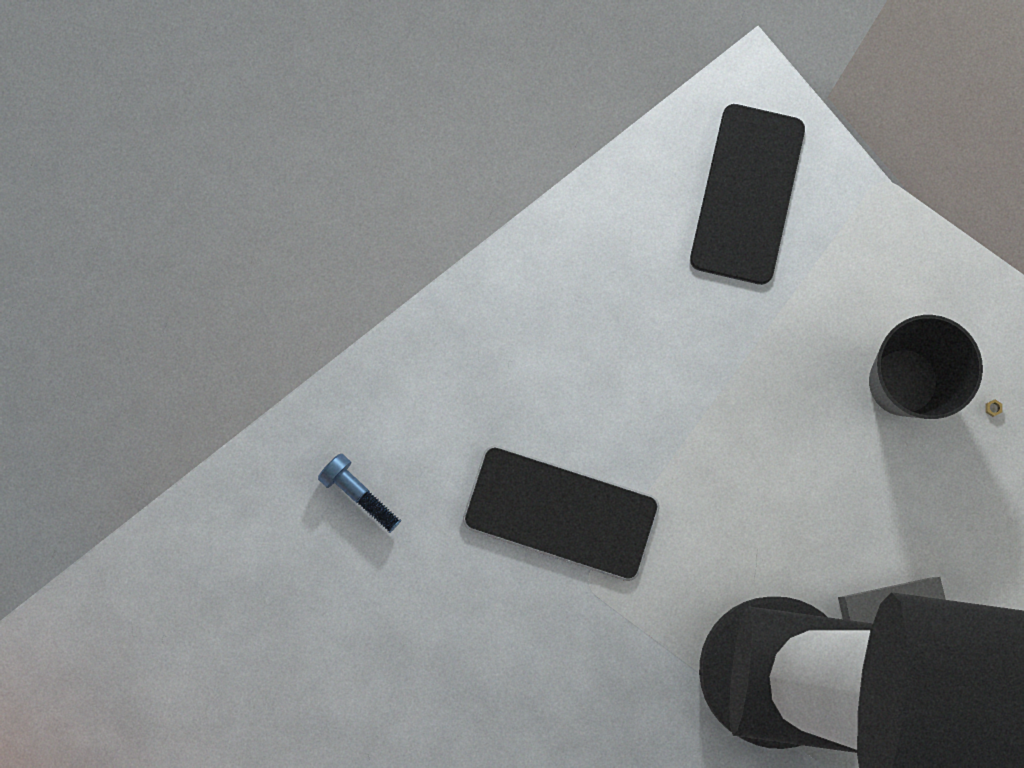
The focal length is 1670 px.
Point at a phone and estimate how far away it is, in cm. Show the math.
Location: (561, 513)
Edges: (473, 484), (648, 541)
Apparent span = sqrt((648 - 473)**2 + (541 - 484)**2) = 184 px
Actual span ~ 15.7 cm
Distance from the camera = focal length * actual span / apparent span = 1670 * 15.7 / 184 = 142.5 cm
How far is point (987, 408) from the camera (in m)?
1.44
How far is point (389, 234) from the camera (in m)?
2.30
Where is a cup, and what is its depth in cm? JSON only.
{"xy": [926, 368], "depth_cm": 144.3}
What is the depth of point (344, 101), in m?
2.32
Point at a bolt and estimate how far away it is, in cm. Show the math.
Location: (356, 491)
Edges: (328, 464), (393, 529)
Apparent span = sqrt((393 - 328)**2 + (529 - 464)**2) = 92 px
Actual span ~ 7.9 cm
Distance from the camera = focal length * actual span / apparent span = 1670 * 7.9 / 92 = 143.4 cm
